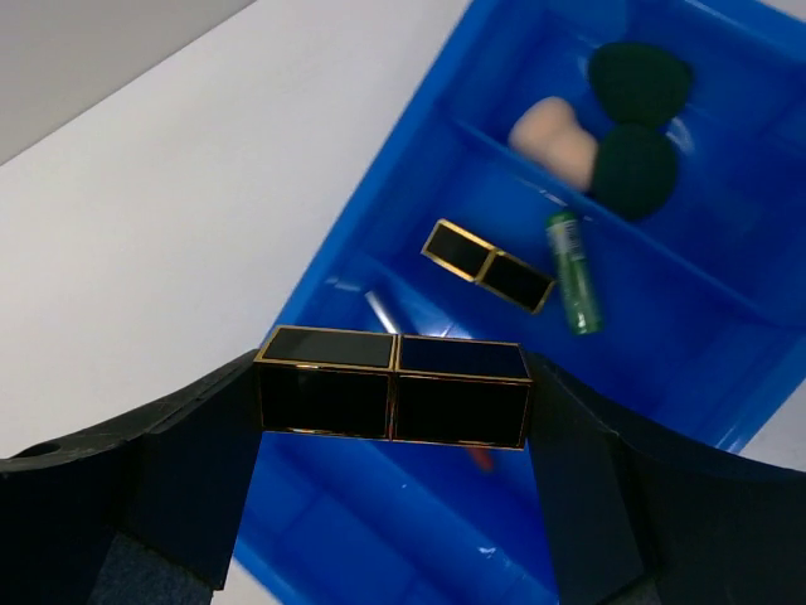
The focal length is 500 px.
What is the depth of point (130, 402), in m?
0.383
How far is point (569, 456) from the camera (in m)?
0.099
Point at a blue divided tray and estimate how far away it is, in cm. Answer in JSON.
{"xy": [354, 522], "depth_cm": 32.3}
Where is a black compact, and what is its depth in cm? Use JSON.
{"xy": [423, 390], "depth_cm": 12.7}
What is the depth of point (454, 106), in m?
0.243
